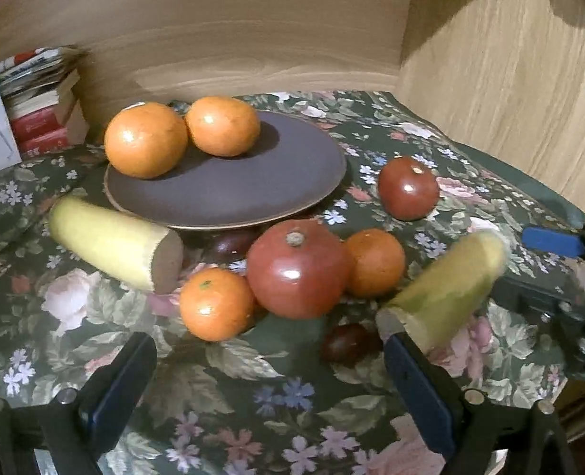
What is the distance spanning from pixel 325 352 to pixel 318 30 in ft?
1.42

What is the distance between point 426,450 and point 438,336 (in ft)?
0.17

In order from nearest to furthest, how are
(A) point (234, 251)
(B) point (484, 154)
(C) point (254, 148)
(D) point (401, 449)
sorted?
(D) point (401, 449), (A) point (234, 251), (C) point (254, 148), (B) point (484, 154)

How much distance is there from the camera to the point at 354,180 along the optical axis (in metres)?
0.25

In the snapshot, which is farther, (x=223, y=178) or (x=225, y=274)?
(x=223, y=178)

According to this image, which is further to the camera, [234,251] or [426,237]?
[426,237]

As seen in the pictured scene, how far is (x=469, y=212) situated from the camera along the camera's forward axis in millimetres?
220

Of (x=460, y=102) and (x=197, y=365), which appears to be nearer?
(x=197, y=365)

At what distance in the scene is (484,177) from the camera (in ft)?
0.95

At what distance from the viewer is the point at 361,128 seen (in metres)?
0.33

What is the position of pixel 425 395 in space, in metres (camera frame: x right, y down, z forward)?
(0.041, 0.046, 0.072)

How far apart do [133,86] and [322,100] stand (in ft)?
0.88

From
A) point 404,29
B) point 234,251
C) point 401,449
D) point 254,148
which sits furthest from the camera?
point 404,29

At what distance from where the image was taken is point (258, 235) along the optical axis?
6.92 inches

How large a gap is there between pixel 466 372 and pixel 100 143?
0.40m

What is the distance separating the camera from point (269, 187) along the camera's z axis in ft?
0.72

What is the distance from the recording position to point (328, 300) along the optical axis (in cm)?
12.6

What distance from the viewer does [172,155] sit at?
0.20m

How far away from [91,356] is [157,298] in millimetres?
49

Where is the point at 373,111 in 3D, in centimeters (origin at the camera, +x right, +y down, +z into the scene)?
(12.8, -19.7, 41.5)

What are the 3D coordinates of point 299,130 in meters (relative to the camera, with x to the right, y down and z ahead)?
(0.008, -0.106, 0.275)

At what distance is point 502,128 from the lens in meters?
0.30

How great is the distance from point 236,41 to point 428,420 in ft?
1.42
